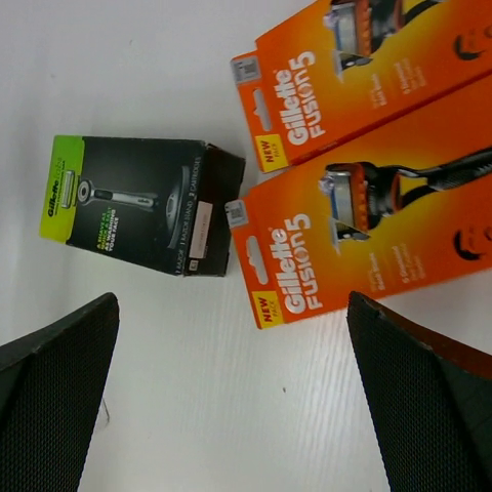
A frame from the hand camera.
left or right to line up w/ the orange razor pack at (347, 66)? right
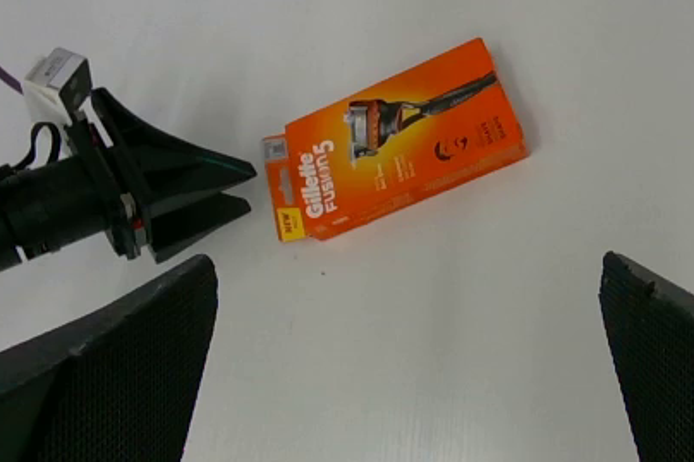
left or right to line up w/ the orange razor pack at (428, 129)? right
